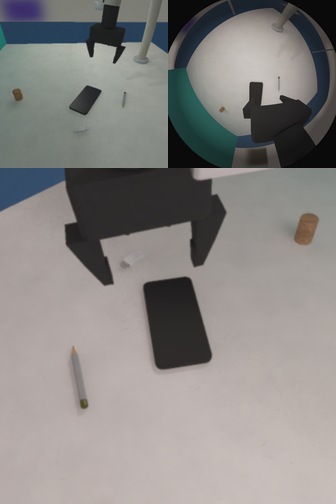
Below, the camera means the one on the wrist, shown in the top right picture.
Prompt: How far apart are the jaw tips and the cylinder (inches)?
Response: 13.8 in.

